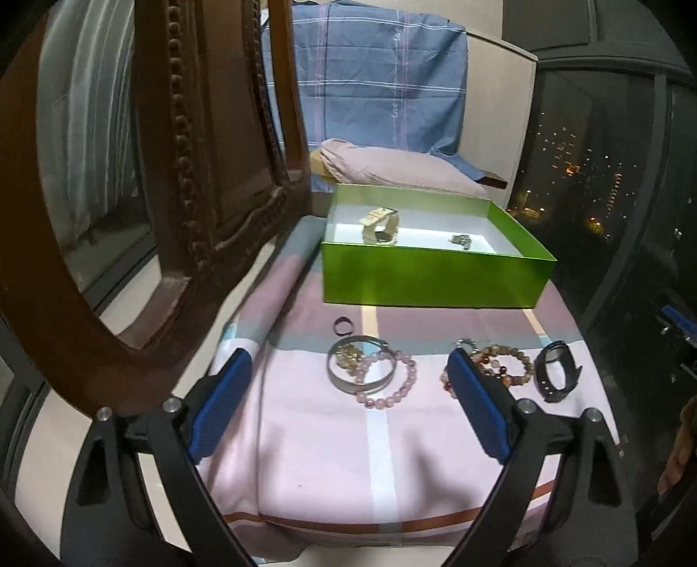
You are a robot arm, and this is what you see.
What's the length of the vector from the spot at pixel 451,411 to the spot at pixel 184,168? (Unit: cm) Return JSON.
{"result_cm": 25.7}

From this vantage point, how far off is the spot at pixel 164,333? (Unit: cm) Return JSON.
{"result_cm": 11.8}

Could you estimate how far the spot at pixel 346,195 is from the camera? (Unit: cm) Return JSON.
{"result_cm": 41.5}

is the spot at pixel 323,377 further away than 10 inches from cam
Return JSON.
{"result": false}

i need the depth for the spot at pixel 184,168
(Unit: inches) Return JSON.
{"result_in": 5.2}

